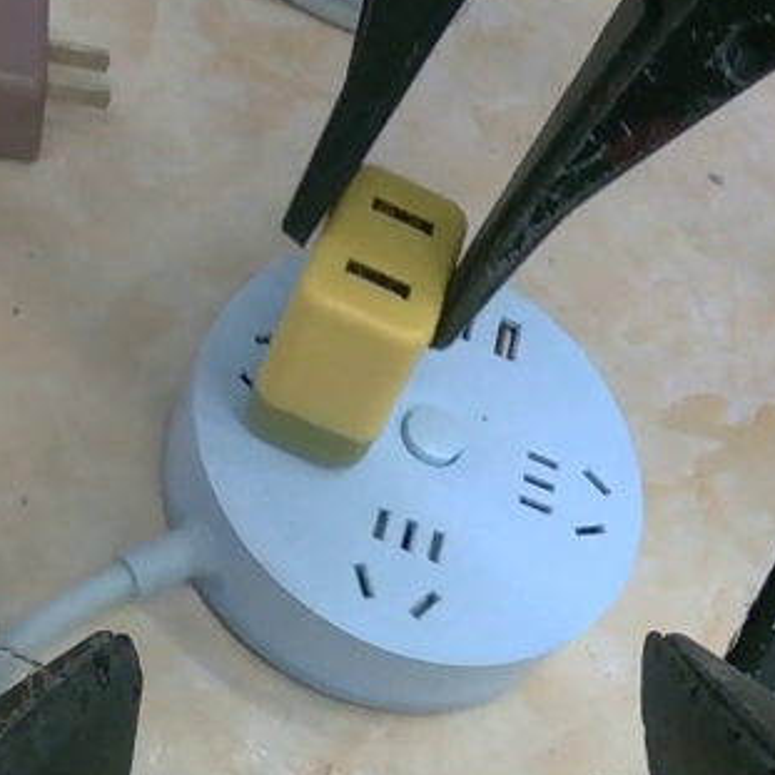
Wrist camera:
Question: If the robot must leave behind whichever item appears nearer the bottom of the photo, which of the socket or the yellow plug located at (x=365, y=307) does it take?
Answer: the yellow plug

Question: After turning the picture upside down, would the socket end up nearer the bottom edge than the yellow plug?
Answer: no

